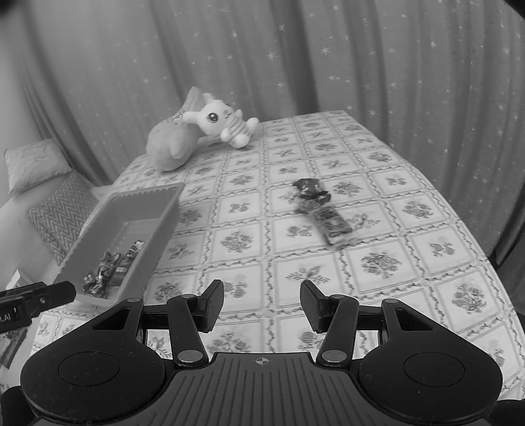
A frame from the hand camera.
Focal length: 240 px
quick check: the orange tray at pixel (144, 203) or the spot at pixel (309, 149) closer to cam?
orange tray at pixel (144, 203)
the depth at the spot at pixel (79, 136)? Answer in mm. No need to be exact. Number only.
1102
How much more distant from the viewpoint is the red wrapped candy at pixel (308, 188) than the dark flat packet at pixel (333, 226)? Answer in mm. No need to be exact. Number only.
71
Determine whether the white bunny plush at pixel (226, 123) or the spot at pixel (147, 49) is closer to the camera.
white bunny plush at pixel (226, 123)
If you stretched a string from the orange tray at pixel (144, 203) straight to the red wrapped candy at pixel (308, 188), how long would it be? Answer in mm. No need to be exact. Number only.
334
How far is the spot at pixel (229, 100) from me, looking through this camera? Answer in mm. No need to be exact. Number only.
848
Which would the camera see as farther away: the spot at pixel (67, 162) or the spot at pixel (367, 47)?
spot at pixel (67, 162)
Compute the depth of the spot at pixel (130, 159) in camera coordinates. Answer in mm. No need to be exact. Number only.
1182
